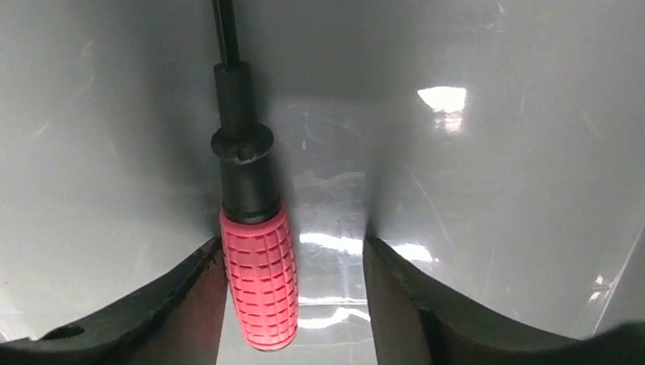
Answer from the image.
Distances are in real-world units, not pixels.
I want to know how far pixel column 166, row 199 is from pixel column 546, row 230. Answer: 127 mm.
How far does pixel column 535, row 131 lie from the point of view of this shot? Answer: 132 mm.
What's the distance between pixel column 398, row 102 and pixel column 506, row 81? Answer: 29 mm.
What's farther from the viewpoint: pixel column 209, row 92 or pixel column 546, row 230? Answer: Pixel column 546, row 230.
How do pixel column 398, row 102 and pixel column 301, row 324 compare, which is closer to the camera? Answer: Pixel column 398, row 102.
